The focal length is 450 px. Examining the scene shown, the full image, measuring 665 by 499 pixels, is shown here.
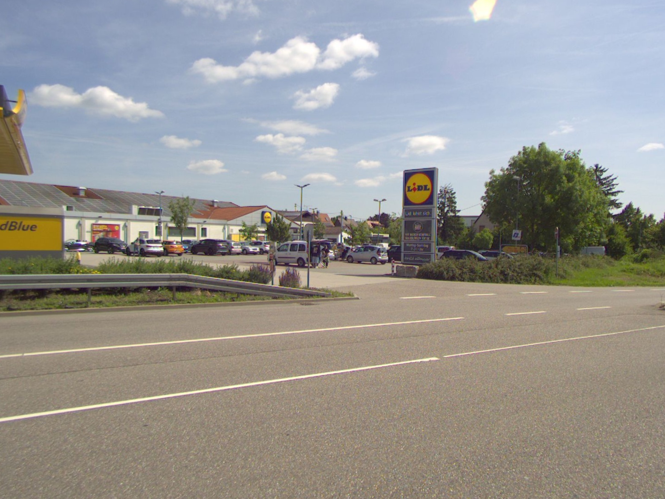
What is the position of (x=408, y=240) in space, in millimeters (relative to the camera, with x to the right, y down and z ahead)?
(4472, -482, 26653)

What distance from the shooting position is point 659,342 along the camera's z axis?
308 inches

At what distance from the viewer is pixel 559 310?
11871mm

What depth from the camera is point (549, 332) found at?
8.63 metres

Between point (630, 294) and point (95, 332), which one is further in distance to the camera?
point (630, 294)

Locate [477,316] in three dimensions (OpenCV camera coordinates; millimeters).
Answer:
(3306, 1469, 10416)

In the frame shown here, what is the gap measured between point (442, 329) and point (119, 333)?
19.0 feet

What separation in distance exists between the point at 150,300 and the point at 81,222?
47.8m

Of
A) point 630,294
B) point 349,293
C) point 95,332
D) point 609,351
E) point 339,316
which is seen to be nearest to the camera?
point 609,351

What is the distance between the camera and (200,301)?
11725mm

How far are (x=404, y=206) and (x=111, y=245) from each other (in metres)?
30.8

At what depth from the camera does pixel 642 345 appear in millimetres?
7614

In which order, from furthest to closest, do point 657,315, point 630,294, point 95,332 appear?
point 630,294 > point 657,315 > point 95,332

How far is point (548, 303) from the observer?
43.4 ft

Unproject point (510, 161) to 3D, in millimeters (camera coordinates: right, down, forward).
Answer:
(11920, -5662, 30805)

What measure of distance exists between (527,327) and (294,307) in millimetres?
5352

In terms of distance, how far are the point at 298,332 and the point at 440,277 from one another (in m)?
16.0

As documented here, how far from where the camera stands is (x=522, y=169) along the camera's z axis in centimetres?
3029

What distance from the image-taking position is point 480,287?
18.2 m

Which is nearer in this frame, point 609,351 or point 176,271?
point 609,351

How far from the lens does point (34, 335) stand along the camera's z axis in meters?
7.33

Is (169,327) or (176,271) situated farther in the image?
(176,271)

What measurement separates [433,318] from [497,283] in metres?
11.1
